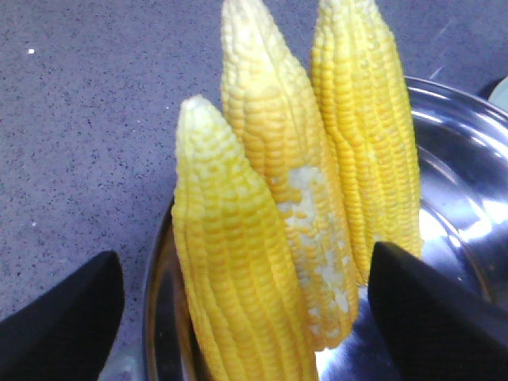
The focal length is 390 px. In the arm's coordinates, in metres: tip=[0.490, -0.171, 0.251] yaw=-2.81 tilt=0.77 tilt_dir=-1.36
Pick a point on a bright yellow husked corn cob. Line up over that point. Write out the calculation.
Bright yellow husked corn cob: pixel (359, 83)
Where the gripper would land: (234, 284)
Error right in the picture ~ 0.051 m
Error up in the picture ~ 0.085 m
Picture right, in the arm's axes = (cos(yaw), sin(yaw)) = (cos(-2.81), sin(-2.81)) = (-0.946, -0.326)
Picture up, in the arm's axes = (-sin(yaw), cos(yaw)) = (0.326, -0.946)
Move = error right * picture right + error up * picture up = 0.051 * (-0.946, -0.326) + 0.085 * (0.326, -0.946) = (-0.021, -0.097) m
New position = tip + move = (0.490, -0.171) + (-0.021, -0.097) = (0.469, -0.268) m
Distance to move = sqrt((-0.021)**2 + (-0.097)**2) = 0.099 m
Lined up before moving (within 0.02 m)? 0.099 >= 0.02, so no
